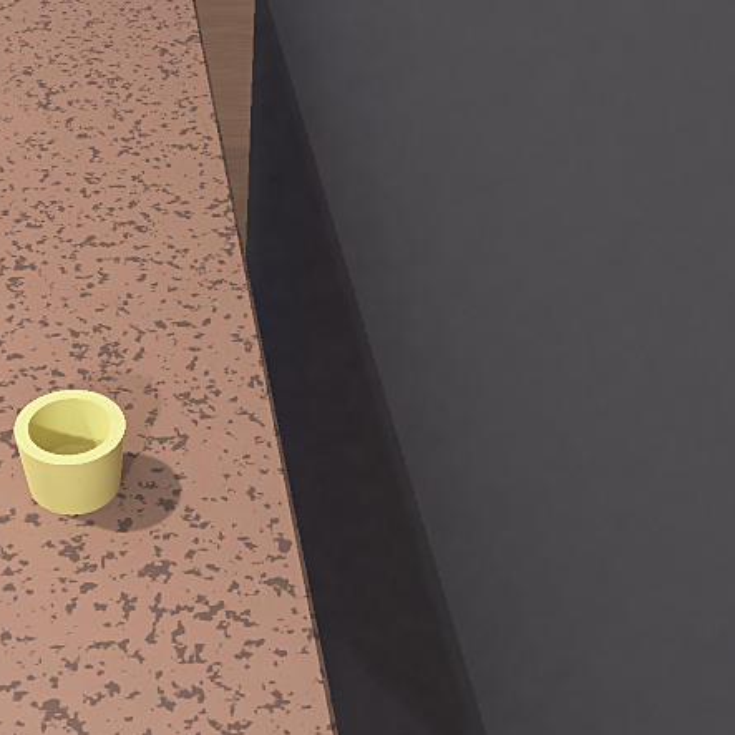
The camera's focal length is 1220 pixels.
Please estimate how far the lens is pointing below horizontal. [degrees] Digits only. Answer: 40
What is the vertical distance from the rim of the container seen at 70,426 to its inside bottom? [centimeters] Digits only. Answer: 2
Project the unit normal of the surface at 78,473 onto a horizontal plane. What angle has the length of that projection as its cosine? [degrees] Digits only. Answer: 5
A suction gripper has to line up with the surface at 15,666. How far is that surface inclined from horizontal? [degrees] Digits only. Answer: 0
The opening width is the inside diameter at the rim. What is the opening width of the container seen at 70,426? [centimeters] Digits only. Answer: 3
